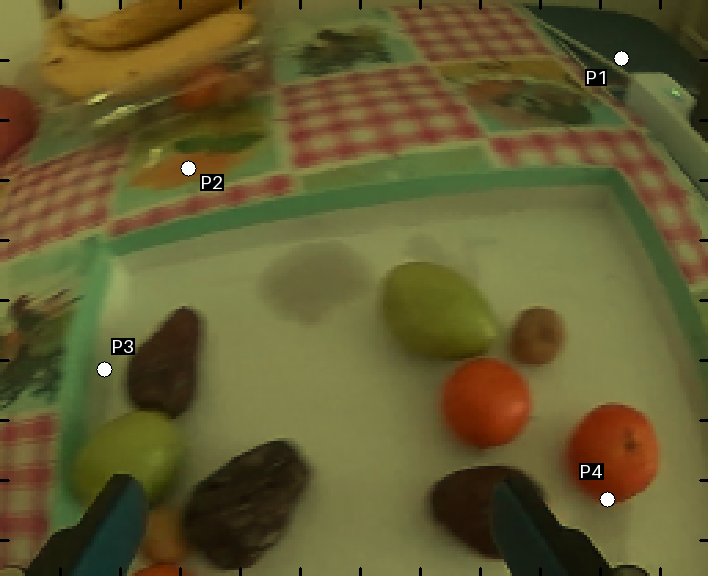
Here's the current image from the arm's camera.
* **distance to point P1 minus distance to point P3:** 16 centimetres.
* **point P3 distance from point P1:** 49 centimetres.
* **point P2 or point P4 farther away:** Point P2.
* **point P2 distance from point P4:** 30 centimetres.
